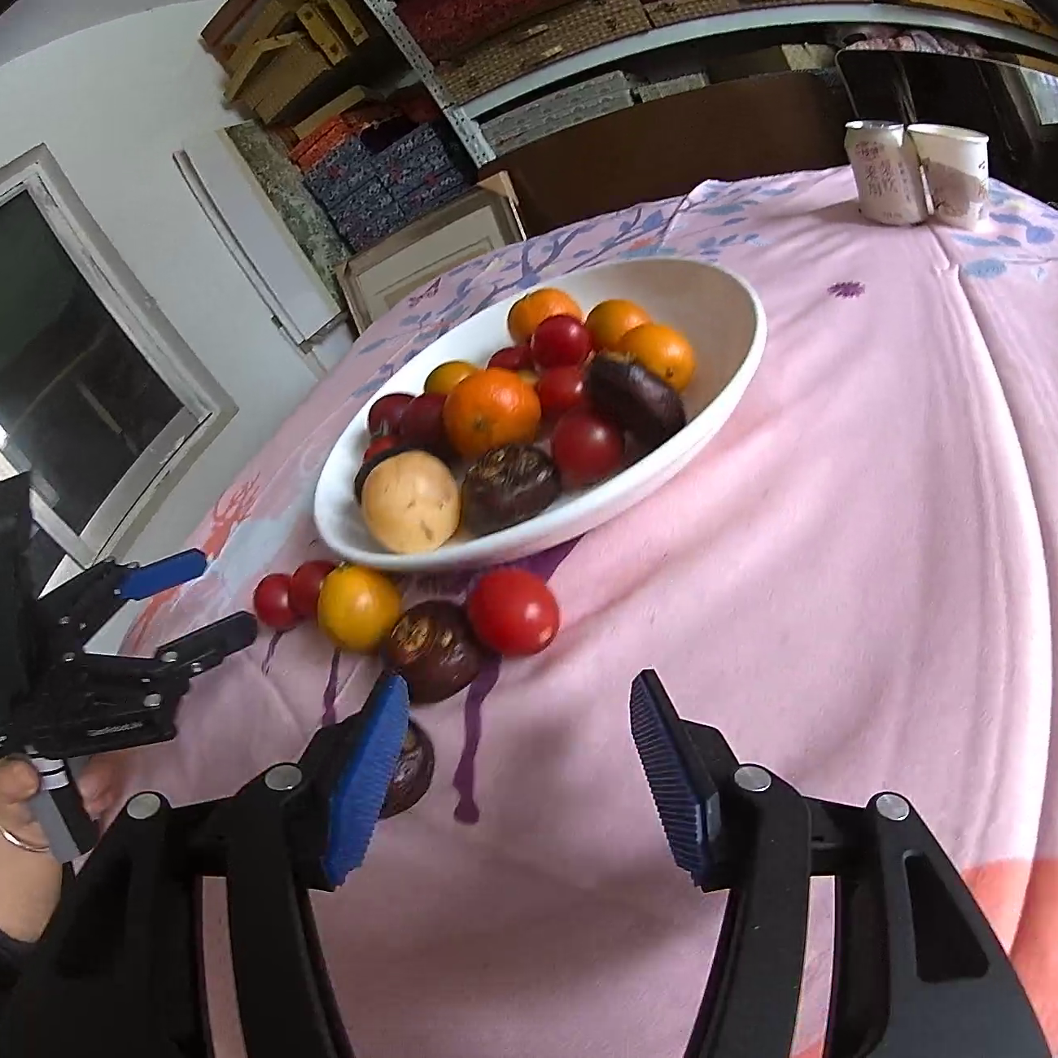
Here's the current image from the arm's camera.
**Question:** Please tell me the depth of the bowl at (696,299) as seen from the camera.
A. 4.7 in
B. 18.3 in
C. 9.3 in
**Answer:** C

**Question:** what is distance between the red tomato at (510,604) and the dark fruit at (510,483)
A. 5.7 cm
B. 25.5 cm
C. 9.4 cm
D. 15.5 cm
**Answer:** A

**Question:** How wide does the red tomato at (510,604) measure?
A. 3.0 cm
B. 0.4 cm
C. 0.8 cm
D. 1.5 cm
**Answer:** A

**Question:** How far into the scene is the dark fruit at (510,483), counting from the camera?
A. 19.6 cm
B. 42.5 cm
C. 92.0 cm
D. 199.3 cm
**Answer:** A

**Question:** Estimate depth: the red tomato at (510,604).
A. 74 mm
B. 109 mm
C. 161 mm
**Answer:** C

